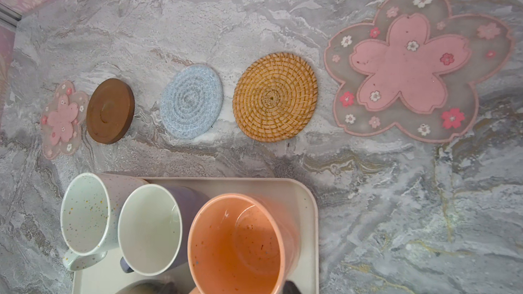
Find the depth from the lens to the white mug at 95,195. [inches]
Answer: 12.8 in
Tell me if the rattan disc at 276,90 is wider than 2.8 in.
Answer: yes
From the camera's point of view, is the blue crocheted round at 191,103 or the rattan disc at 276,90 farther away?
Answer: the blue crocheted round
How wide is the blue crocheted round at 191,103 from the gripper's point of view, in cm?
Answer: 10.8 cm
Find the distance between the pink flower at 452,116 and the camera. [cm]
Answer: 22.1 cm
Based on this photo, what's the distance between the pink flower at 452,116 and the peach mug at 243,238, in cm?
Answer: 23.4 cm
